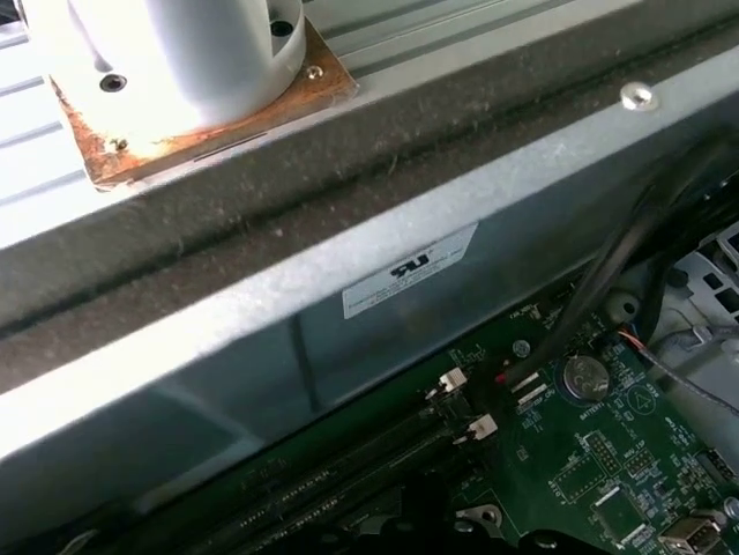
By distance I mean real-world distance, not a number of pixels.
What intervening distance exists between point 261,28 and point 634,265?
0.231m

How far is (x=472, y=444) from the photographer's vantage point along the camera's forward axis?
0.179 meters

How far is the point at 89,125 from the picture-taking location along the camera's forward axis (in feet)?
0.811

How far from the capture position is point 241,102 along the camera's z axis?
24.8 cm

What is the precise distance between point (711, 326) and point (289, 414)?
0.702 ft

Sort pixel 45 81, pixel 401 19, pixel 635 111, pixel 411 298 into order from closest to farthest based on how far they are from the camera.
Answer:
pixel 635 111 < pixel 411 298 < pixel 45 81 < pixel 401 19

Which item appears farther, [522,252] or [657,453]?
[657,453]

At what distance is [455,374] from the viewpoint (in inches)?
6.93

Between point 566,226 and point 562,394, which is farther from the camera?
point 562,394

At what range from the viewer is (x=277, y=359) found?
0.304ft

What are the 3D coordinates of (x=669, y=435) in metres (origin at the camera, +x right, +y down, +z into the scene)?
(0.126, 0.064, 0.190)

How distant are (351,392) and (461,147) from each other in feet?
0.451

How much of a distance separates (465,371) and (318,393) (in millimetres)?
76

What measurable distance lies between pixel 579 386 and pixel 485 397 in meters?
0.047

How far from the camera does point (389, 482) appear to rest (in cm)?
17.3

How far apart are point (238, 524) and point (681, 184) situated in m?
0.178

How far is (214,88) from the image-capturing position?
233mm

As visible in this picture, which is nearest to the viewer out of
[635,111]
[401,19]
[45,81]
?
[635,111]

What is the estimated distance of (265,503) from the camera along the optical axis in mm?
168

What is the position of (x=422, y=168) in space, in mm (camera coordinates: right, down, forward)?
(6, -13, 51)

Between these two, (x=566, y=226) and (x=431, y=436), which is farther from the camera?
(x=431, y=436)

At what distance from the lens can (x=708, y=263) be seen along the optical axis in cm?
22.0

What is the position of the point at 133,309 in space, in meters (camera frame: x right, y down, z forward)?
(-0.022, 0.002, 0.042)
